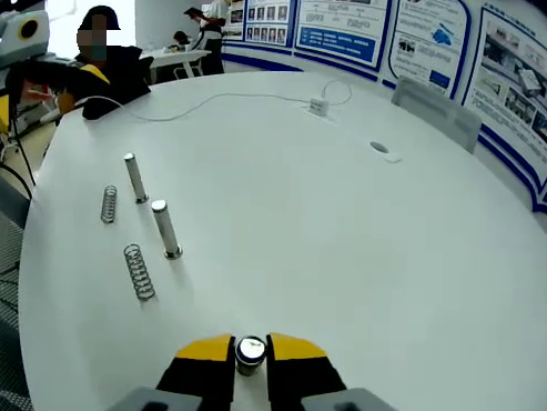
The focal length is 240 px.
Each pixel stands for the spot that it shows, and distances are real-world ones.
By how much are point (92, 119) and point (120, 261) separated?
1.605 feet

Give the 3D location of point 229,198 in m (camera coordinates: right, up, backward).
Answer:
(-0.049, 0.008, -0.255)

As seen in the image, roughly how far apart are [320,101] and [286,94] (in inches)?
6.86

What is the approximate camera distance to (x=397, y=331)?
159mm

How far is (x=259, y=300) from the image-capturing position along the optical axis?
170 millimetres

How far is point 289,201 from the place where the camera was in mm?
263

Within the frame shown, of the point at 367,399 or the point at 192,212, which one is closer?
the point at 367,399

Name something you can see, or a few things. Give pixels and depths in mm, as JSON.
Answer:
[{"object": "pin", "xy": [249, 352], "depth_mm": 99}]

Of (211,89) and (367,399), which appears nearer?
(367,399)

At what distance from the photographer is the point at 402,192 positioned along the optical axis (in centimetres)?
31.9

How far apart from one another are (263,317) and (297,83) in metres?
0.82

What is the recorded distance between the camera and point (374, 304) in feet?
0.58

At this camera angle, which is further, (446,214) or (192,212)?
(446,214)

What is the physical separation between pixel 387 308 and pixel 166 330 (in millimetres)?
183

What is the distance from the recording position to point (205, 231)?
21.5 cm

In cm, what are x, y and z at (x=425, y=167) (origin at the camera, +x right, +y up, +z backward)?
(32.2, 8.6, -41.5)

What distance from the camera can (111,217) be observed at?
20.5cm

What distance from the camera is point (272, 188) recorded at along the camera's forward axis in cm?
27.9
